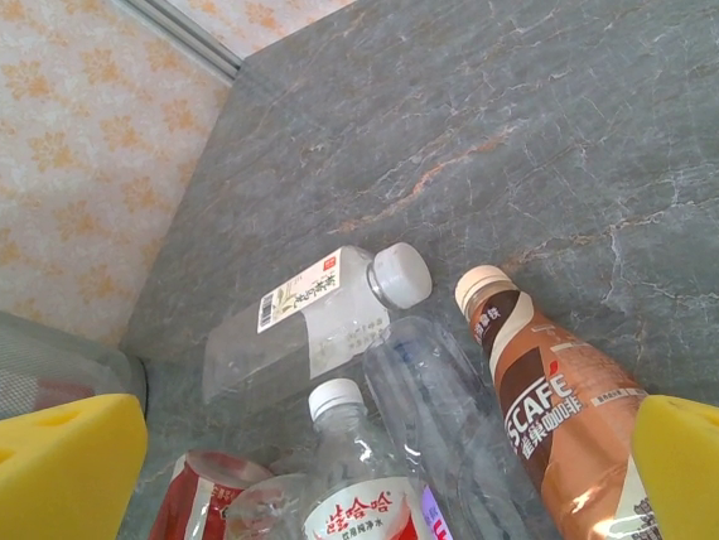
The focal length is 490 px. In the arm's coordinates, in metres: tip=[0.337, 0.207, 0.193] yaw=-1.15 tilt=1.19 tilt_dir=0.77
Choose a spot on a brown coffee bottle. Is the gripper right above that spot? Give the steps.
Brown coffee bottle: pixel (553, 420)
Spot straight below the gripper: (606, 483)
Gap right in the image ~ -0.016 m
Gap up in the image ~ 0.023 m
Image right, in the arm's axes = (cos(yaw), sin(yaw)) = (cos(-1.15), sin(-1.15)) = (0.408, -0.913)
Image up, in the arm's axes = (-sin(yaw), cos(yaw)) = (0.913, 0.408)
Move = gap right * image right + gap up * image up = -0.016 * (0.408, -0.913) + 0.023 * (0.913, 0.408) = (0.014, 0.024) m
Target = tip + move = (0.337, 0.207) + (0.014, 0.024) = (0.351, 0.231) m
Length of the move = sqrt(0.014**2 + 0.024**2) = 0.028 m
Lined up (within 0.02 m)? 0.028 >= 0.02, so no
